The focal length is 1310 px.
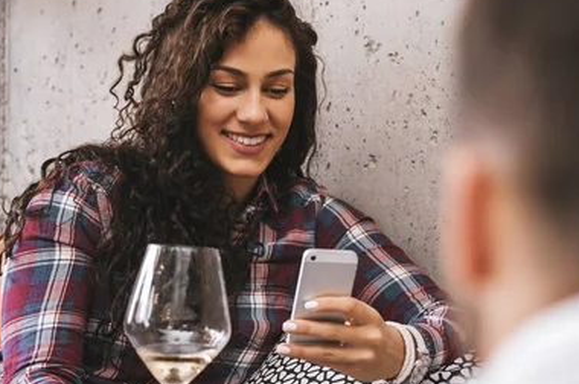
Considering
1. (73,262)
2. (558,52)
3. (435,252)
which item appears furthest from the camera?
(435,252)

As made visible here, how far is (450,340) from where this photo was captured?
1999 millimetres

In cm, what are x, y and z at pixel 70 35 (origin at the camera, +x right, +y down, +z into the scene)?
(-48, -35, 287)

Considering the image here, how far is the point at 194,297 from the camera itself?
4.37 feet

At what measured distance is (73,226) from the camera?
6.45 ft

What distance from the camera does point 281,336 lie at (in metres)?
2.13

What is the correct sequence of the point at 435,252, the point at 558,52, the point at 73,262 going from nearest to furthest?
the point at 558,52
the point at 73,262
the point at 435,252

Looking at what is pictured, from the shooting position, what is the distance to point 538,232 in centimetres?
61

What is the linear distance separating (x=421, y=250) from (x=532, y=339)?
1.82 m

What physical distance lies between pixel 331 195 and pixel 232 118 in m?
0.29

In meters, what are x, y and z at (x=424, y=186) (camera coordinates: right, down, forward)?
(0.24, -0.01, 2.35)

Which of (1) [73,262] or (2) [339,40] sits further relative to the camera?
(2) [339,40]

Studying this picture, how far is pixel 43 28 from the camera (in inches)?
115

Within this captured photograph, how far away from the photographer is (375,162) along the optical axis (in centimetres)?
241

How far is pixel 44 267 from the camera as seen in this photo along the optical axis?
6.32 ft

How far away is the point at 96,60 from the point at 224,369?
100cm

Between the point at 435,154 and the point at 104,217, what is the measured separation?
0.64 meters

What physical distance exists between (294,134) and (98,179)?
39 cm

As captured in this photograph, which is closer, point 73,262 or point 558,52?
point 558,52

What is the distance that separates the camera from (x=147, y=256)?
135 cm

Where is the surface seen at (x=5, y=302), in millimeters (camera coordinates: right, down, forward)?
(-424, 165, 1929)

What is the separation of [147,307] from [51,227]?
66 centimetres

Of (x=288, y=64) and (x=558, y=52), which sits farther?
(x=288, y=64)
